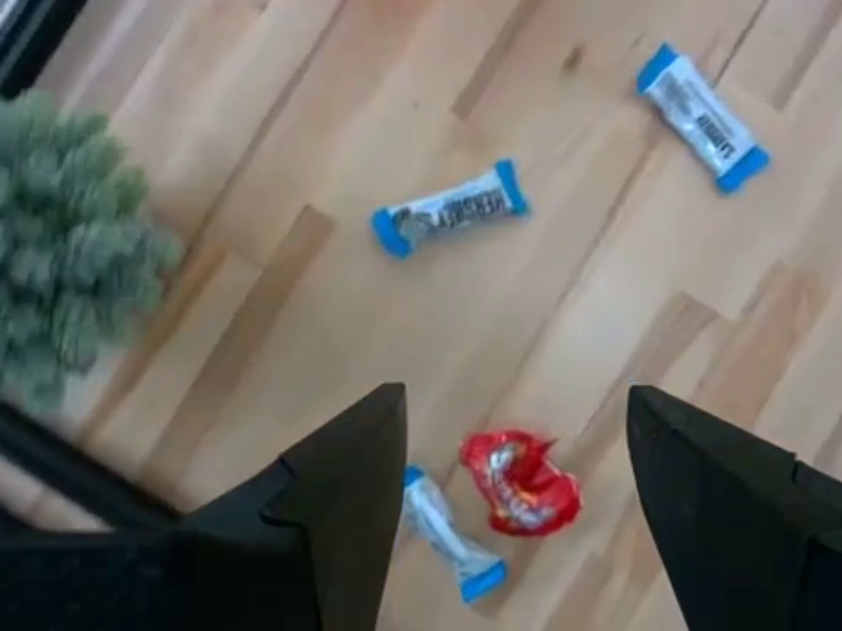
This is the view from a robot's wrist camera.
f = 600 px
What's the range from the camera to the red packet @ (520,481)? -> 34.8 cm
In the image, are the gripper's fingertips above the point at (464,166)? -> No
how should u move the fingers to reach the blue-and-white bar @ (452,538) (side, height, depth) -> Left by 1.9 cm / down by 18.8 cm / forward by 18.0 cm
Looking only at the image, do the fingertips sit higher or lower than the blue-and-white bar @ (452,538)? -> Higher
